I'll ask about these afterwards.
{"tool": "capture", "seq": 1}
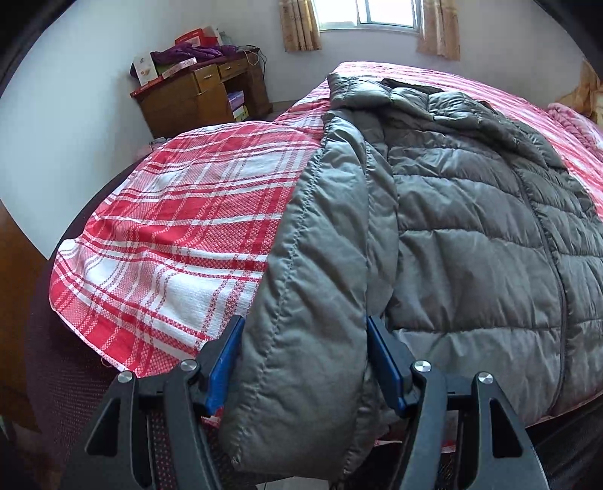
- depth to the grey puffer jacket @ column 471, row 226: 147 mm.
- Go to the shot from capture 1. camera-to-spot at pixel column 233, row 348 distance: 95 mm.
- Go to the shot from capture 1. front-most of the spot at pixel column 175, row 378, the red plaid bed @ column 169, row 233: The spot at pixel column 175, row 378.
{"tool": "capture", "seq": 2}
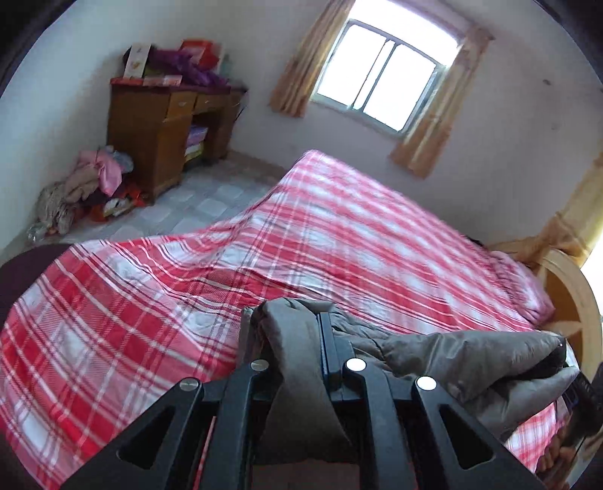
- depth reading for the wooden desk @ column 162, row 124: 995 mm.
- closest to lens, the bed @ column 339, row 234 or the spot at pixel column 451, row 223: The bed @ column 339, row 234.
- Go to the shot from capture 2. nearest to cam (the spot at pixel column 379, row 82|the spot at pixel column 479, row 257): The spot at pixel column 479, row 257.
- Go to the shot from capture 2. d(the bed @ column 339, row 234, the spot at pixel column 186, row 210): 1162 mm.
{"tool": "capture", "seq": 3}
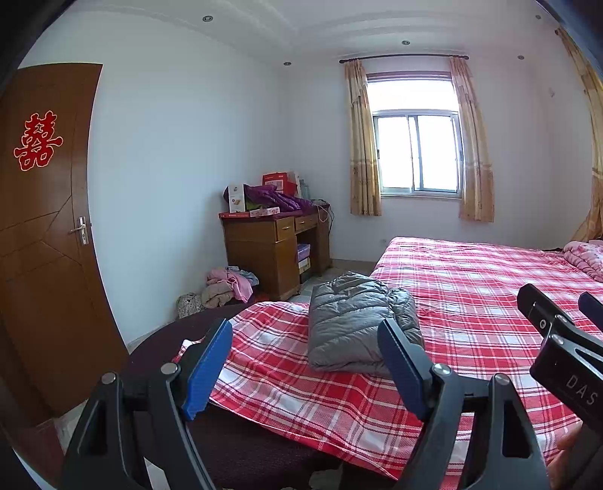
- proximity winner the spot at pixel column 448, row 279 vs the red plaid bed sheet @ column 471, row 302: The red plaid bed sheet @ column 471, row 302.
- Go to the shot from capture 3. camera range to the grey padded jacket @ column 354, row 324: 446 mm.
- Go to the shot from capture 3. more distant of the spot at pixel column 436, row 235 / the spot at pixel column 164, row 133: The spot at pixel column 436, row 235.
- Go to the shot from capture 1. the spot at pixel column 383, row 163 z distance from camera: 189 mm.
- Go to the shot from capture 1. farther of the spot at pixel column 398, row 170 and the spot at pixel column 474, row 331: The spot at pixel column 398, row 170.
